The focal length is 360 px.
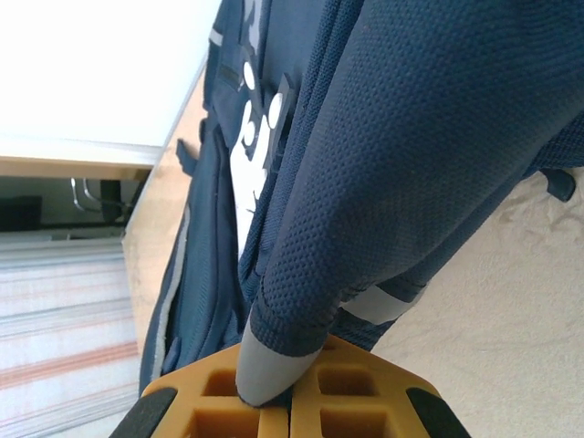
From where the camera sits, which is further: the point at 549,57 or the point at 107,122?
the point at 107,122

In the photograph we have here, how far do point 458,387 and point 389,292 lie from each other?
16.1cm

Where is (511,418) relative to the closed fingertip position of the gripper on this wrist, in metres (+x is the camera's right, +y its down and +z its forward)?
(0.113, 0.070, 0.089)

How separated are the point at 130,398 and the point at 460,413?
756 millimetres

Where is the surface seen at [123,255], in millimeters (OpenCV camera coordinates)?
(-406, 96, 875)

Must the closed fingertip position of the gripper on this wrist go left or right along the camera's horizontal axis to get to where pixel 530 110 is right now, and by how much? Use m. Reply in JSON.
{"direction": "right", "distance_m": 0.033}

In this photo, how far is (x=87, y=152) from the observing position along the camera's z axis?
66.6cm

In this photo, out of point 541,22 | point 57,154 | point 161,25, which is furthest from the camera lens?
point 57,154

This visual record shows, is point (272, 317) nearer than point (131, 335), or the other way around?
point (272, 317)

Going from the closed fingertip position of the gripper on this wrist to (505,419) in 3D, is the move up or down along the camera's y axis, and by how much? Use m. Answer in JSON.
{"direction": "down", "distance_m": 0.071}

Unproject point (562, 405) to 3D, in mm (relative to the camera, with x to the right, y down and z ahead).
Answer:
(126, 87, 165)

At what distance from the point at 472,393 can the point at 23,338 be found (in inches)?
32.33

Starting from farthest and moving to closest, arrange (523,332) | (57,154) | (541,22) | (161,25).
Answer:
1. (57,154)
2. (161,25)
3. (523,332)
4. (541,22)

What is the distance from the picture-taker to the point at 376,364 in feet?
0.235

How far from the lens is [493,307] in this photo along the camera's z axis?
0.619 ft

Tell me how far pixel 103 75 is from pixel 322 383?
22.79 inches

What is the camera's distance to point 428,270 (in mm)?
81

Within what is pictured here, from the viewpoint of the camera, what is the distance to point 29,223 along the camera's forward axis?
2.794 metres

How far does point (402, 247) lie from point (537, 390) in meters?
0.171

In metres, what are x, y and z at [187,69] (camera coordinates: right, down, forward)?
(-0.160, -0.230, 0.559)

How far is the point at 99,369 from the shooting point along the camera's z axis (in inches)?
29.58

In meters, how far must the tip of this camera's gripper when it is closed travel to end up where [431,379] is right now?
0.165

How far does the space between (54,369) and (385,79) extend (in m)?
0.881

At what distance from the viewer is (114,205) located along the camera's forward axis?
110.83 inches

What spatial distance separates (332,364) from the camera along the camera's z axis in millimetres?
72

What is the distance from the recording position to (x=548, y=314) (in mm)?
169

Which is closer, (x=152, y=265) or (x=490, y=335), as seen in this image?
(x=490, y=335)
